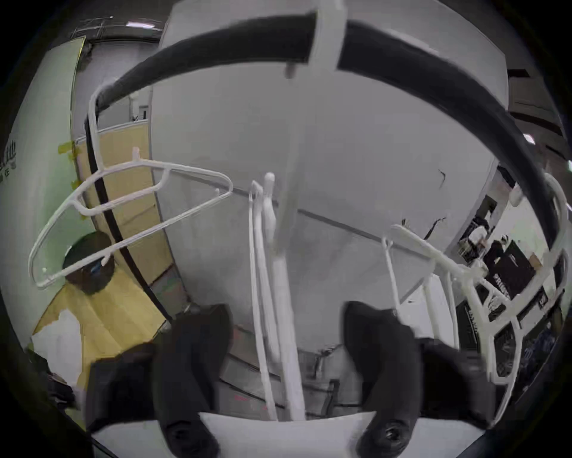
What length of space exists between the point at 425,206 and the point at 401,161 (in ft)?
0.46

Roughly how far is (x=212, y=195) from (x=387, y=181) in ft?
1.74

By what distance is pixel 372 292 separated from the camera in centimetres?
55.2

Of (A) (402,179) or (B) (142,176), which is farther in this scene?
(B) (142,176)

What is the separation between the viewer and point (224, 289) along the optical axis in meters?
0.86

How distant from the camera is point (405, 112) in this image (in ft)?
0.84

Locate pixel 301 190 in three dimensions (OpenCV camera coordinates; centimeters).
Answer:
(3.9, -10.3, 43.8)

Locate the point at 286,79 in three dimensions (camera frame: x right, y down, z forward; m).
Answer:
(0.001, -0.351, 0.296)

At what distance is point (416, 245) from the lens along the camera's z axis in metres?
0.41

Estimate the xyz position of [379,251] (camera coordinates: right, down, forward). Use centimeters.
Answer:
(28.1, 6.7, 45.9)

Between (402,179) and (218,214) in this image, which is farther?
(218,214)

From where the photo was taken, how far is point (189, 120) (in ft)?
1.37

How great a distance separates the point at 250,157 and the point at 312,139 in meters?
0.18

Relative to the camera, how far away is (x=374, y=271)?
0.50 metres

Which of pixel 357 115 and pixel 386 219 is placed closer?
pixel 357 115

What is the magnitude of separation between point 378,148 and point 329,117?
132 mm

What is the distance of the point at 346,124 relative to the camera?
0.32m

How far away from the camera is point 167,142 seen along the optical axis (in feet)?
1.58

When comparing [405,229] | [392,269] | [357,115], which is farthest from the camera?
[392,269]

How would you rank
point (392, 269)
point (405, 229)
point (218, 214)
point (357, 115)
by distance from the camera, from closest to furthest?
point (357, 115), point (405, 229), point (392, 269), point (218, 214)

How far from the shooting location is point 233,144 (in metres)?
0.42

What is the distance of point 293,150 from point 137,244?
1445mm

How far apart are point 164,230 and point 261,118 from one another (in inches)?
31.41
